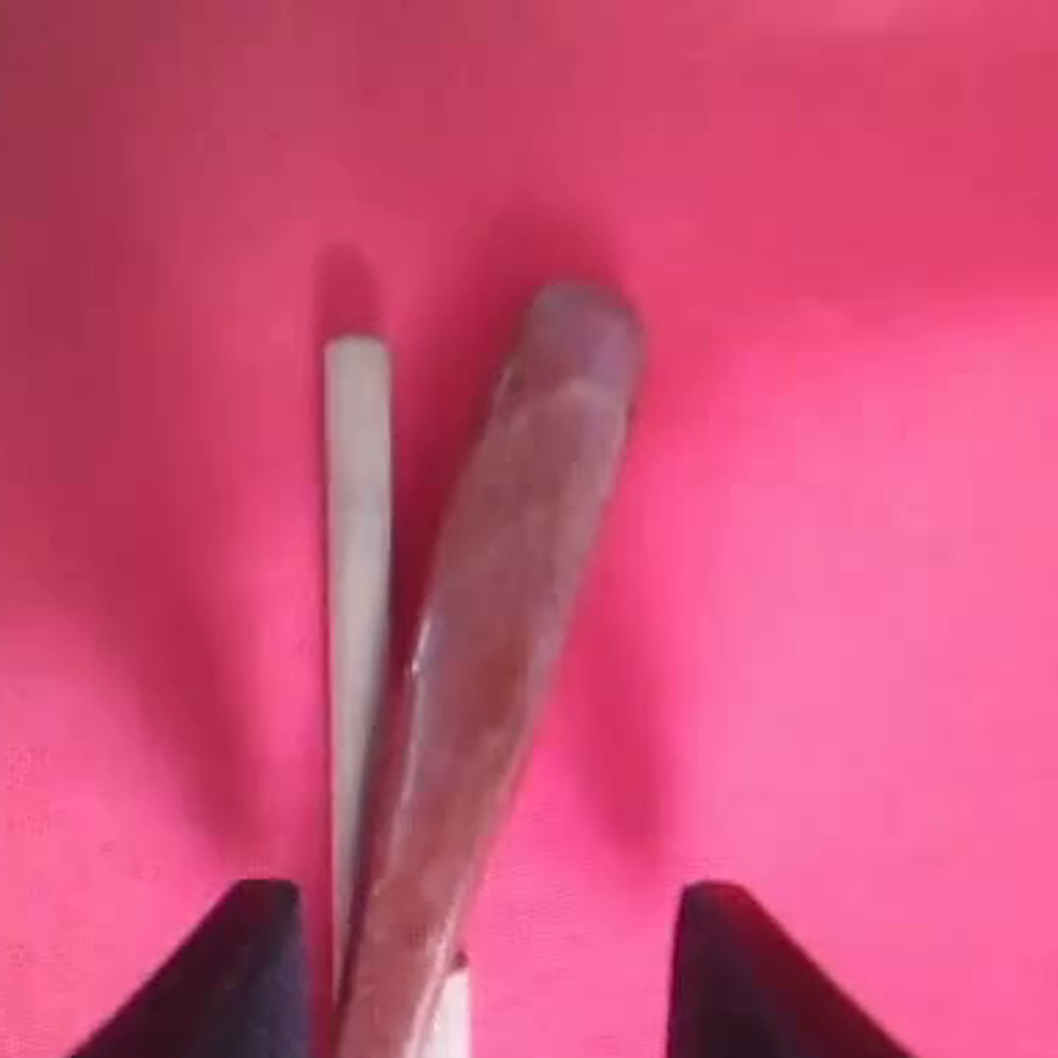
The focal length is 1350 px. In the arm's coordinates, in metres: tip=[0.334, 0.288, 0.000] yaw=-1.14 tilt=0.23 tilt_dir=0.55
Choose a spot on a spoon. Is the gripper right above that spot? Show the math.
Spoon: pixel (449, 798)
Where the gripper would land: (479, 930)
Offset right in the image ≈ -0.003 m
Offset up in the image ≈ 0.013 m
Image right, in the arm's axes = (cos(yaw), sin(yaw)) = (cos(-1.14), sin(-1.14)) = (0.418, -0.909)
Image up, in the arm's axes = (-sin(yaw), cos(yaw)) = (0.909, 0.418)
Move = offset right × image right + offset up × image up = -0.003 × (0.418, -0.909) + 0.013 × (0.909, 0.418) = (0.011, 0.008) m
New position = tip + move = (0.334, 0.288) + (0.011, 0.008) = (0.345, 0.296) m
Distance to move = √(0.011² + 0.008²) = 0.014 m
Lined up (within 0.02 m)? 0.014 < 0.02, so yes
